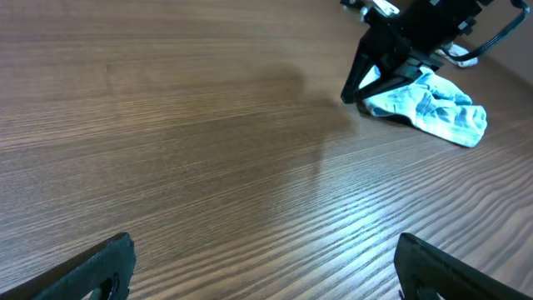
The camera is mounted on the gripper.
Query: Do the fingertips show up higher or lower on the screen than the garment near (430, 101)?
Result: lower
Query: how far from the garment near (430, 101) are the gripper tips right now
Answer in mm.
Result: 407 mm
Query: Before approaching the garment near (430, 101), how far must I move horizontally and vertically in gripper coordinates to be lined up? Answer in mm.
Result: 244 mm to the right, then 38 mm down
